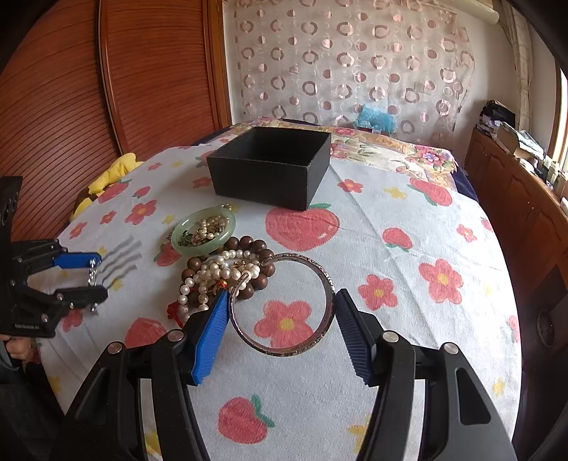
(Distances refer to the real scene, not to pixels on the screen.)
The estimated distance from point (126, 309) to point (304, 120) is 218 cm.
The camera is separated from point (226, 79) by 180 cm.
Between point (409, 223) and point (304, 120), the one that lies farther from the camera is point (304, 120).
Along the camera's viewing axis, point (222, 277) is 16 cm out.
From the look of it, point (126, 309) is 16 cm from the camera.
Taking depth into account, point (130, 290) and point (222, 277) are 11 cm apart.
